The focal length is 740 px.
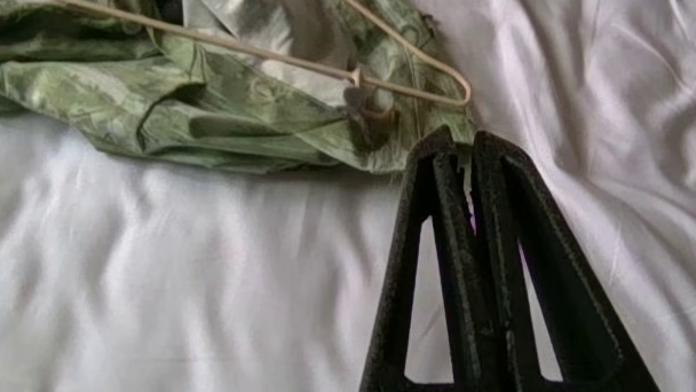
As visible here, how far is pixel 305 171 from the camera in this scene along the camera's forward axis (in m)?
0.435

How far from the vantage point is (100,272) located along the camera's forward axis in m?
0.410

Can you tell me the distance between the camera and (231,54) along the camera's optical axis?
0.449 m

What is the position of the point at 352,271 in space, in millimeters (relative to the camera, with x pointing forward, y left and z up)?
(404, -3, -41)

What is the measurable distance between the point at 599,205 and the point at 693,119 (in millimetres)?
101

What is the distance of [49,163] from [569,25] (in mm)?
347

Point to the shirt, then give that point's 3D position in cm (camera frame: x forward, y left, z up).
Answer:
(110,77), at (43.2, 13.5, 6.8)

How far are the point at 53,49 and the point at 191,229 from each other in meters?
0.140

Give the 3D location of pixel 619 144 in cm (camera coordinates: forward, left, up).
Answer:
(44.0, -16.8, 3.1)

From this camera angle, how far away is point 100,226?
0.427 m

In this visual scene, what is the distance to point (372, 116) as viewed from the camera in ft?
1.378

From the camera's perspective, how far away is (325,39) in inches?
18.33

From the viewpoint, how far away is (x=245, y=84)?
0.434m

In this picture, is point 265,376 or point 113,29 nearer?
point 265,376

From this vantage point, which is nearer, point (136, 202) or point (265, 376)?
point (265, 376)

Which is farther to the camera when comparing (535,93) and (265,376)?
(535,93)

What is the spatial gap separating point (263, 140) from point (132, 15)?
0.123 meters

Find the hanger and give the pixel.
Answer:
(135, 15)

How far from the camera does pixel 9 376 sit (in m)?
0.382
